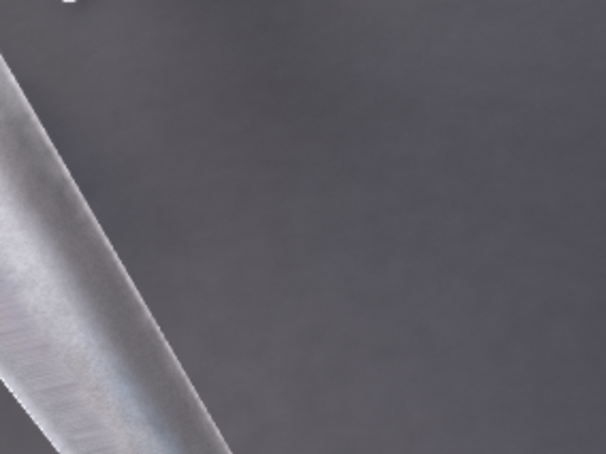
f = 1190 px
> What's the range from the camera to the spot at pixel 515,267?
Approximately 197.7 centimeters
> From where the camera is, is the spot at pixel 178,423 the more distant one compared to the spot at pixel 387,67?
Nope
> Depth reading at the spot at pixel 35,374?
Approximately 40.7 centimeters
